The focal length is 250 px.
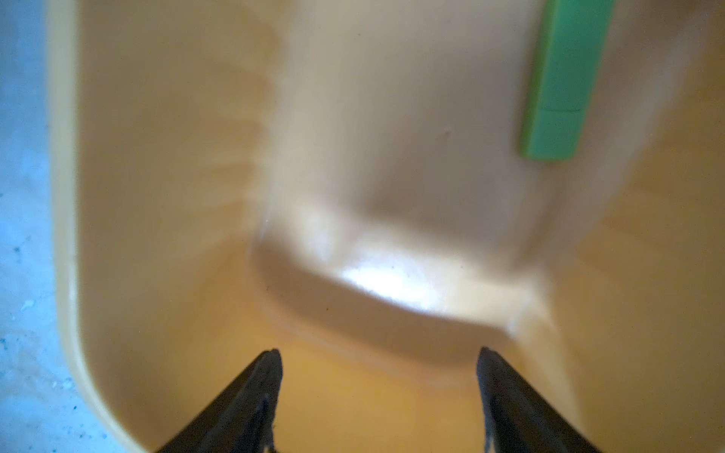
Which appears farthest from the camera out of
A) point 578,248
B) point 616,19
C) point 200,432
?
point 578,248

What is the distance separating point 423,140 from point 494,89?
3.2 centimetres

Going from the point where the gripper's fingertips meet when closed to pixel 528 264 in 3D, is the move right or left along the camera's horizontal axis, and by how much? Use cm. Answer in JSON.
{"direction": "right", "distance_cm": 7.6}

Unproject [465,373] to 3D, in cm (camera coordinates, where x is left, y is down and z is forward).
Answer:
(-5.4, 7.7, 14.0)

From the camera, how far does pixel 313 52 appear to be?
99mm

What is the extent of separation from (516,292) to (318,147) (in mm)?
114

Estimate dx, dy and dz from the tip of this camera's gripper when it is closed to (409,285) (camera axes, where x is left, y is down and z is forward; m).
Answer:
(-0.021, -0.021, 0.033)

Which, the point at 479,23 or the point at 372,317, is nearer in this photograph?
the point at 479,23

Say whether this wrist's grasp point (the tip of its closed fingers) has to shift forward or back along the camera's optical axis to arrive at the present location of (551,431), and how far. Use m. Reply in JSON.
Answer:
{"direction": "back", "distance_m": 0.036}

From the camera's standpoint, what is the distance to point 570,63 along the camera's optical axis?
0.094 m

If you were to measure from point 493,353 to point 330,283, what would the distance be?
77mm

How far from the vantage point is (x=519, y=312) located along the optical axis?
0.127 metres

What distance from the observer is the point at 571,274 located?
0.120 m

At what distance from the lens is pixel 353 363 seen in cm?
14.4

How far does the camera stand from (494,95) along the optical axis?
0.328ft

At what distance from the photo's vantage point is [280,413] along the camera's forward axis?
0.443 feet

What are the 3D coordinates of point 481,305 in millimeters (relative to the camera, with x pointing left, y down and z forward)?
(-58, 39, 128)

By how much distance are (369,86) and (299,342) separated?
0.126 metres

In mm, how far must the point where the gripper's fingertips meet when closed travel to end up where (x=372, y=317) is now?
39

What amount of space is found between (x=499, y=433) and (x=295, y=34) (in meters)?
0.150

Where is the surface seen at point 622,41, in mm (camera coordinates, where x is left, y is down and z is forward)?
(-92, -61, 91)

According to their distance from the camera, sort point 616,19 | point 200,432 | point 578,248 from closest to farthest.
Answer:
point 200,432 < point 616,19 < point 578,248

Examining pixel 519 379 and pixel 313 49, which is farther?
pixel 313 49

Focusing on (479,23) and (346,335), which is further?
(346,335)

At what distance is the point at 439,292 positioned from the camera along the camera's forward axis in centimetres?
12.7

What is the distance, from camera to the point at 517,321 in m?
0.129
